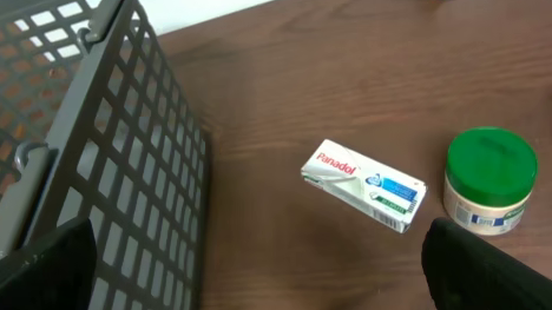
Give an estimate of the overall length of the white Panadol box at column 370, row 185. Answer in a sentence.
It comes to about 12 centimeters.
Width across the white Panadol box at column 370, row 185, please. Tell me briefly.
5 centimeters wide.
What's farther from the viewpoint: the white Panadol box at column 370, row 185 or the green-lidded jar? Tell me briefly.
the white Panadol box
